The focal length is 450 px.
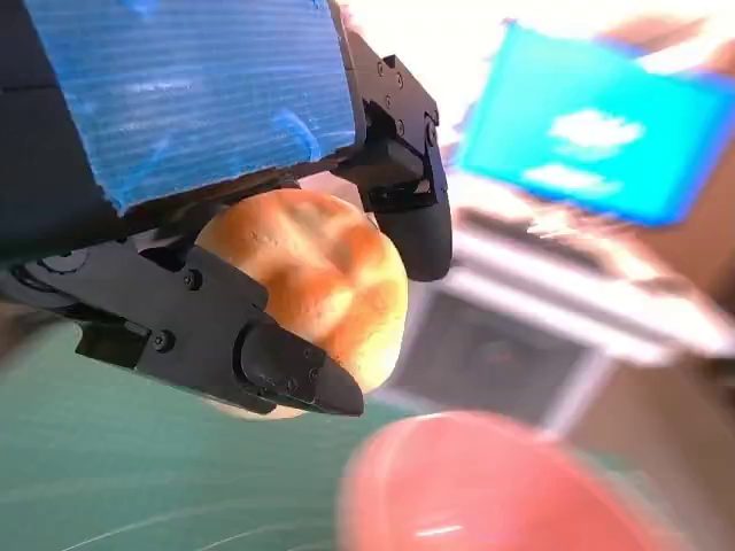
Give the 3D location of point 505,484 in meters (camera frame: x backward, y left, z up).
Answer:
(-0.297, -0.093, -0.137)

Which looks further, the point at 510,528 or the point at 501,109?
the point at 501,109

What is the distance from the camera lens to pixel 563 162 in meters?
1.096

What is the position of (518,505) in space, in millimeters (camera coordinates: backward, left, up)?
(-294, -100, -150)

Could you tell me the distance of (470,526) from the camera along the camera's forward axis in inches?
11.57

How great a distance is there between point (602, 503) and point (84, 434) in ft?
1.112

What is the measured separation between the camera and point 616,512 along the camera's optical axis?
27.5cm

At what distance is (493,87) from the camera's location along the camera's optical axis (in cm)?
102.2

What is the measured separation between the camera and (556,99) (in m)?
1.040

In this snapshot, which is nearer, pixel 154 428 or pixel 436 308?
pixel 154 428

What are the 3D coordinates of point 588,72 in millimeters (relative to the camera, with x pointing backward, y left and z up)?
(-1018, -508, 469)

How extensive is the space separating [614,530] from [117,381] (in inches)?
14.24

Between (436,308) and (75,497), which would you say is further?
(436,308)

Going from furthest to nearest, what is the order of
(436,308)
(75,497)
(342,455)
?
(436,308)
(342,455)
(75,497)

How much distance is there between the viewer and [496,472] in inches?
11.72

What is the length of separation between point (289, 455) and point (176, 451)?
0.267ft

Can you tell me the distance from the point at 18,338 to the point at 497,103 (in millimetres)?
1002

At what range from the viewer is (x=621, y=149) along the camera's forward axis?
1.090 metres

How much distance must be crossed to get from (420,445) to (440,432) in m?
0.017

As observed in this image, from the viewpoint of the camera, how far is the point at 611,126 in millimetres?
1067

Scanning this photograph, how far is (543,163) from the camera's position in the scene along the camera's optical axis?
1095mm

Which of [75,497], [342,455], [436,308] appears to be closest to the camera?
[75,497]

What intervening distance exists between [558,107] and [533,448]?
3.183 feet
